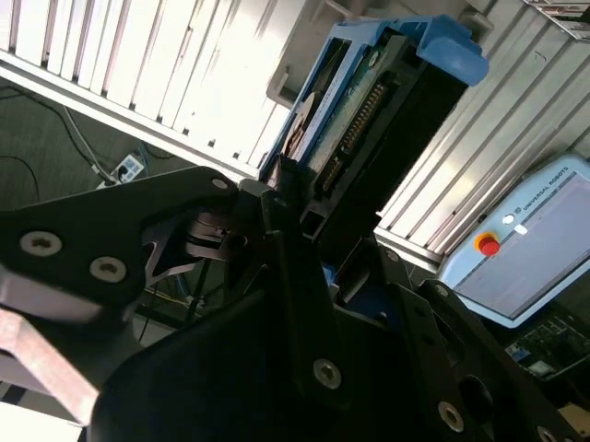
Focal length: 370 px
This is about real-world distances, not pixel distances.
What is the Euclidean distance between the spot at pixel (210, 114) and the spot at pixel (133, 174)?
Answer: roughly 42.1in
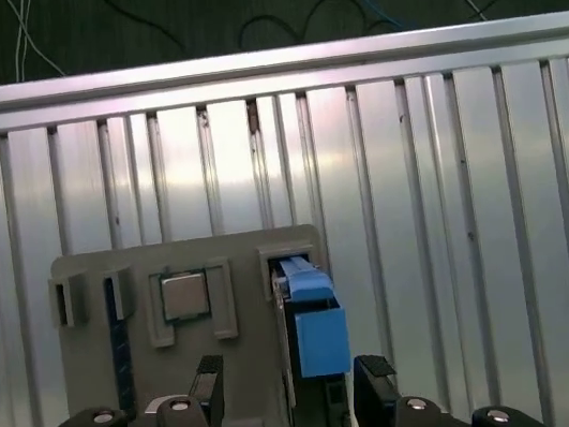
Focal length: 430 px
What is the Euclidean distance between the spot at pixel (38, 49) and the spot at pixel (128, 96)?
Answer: roughly 40.4in
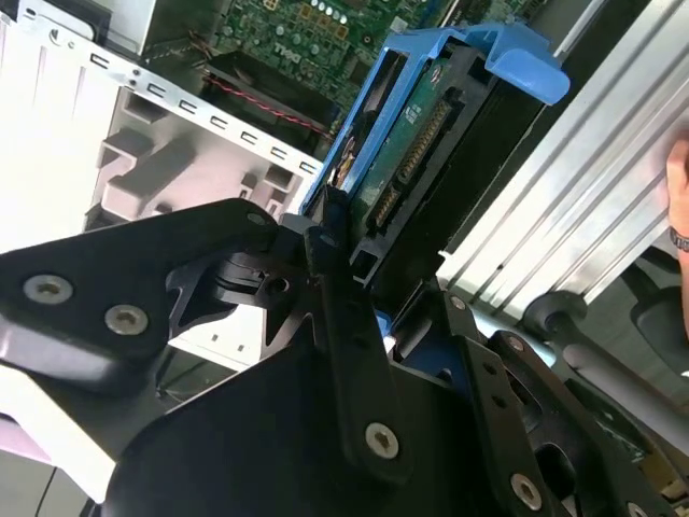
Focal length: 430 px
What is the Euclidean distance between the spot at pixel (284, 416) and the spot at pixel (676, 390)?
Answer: roughly 87.4in
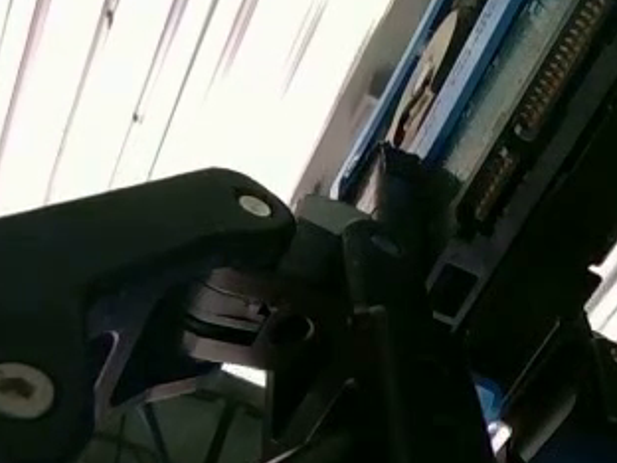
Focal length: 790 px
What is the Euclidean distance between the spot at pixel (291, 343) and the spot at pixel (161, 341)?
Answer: roughly 0.7in
